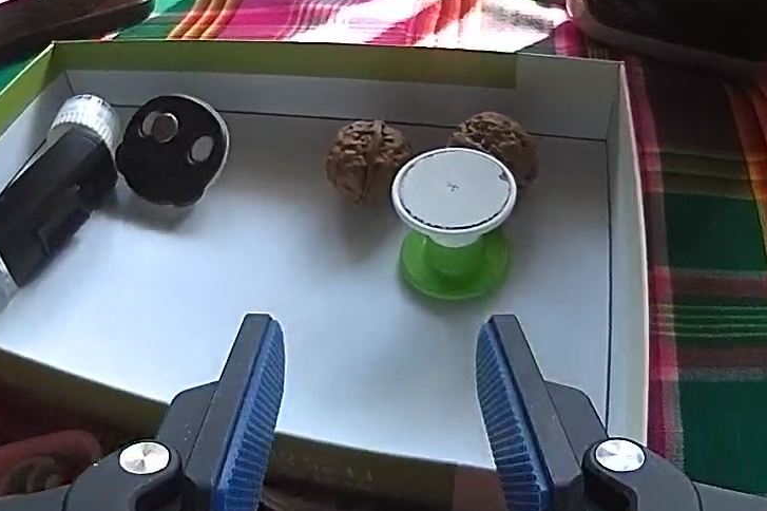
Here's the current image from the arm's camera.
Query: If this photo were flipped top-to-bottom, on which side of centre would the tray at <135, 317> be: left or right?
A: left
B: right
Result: A
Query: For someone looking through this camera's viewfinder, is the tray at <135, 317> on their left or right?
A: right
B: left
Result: B
